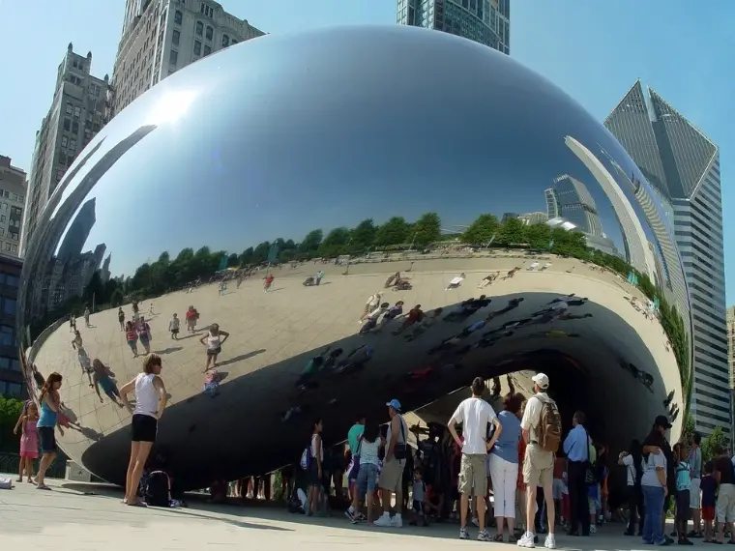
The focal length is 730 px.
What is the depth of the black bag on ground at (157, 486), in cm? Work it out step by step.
Endpoints: (157, 470), (157, 506)
Actual size ≈ 33.4 cm
Apparent size = 506 - 470 = 36 px
Distance = focal length * actual size / apparent size = 730 * 33.4 / 36 = 677.3 cm
